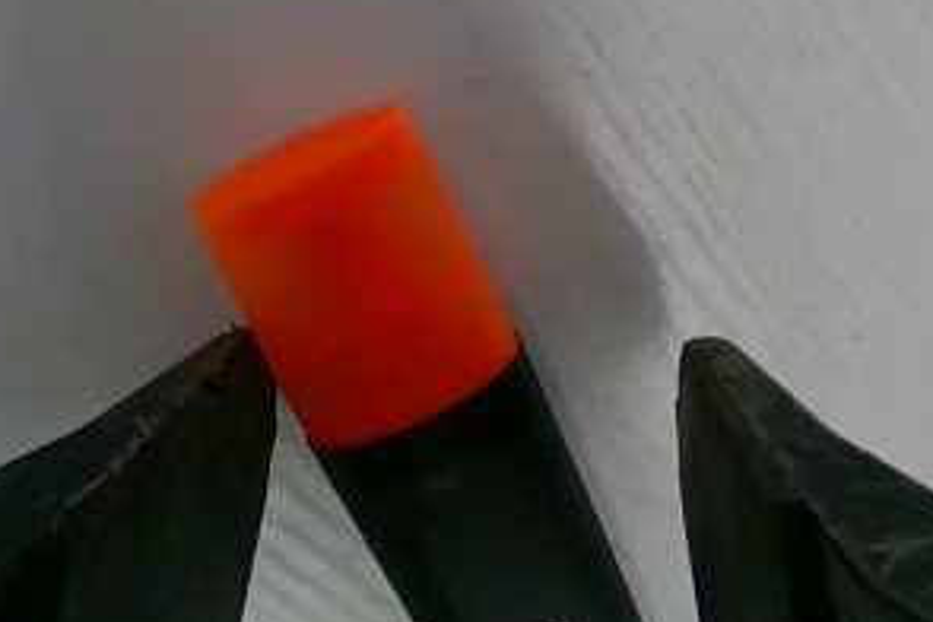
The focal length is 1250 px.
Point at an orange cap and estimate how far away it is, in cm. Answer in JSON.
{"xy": [353, 271], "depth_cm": 13.3}
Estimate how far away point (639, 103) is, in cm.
15.0
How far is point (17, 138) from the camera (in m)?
0.137
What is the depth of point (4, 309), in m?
0.142
